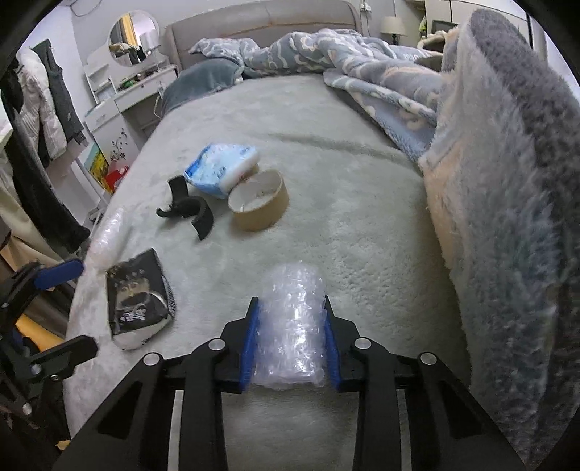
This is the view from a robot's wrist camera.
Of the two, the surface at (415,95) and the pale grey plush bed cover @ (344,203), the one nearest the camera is the pale grey plush bed cover @ (344,203).
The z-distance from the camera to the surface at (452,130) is 11.2 cm.
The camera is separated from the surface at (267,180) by 19.4 cm.
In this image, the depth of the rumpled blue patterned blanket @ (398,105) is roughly 22.1 cm.
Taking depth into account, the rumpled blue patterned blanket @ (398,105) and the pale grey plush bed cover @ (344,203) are 17.9 cm apart.
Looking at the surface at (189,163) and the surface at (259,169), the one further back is the surface at (189,163).
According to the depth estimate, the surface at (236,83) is 78.2 cm from the camera.
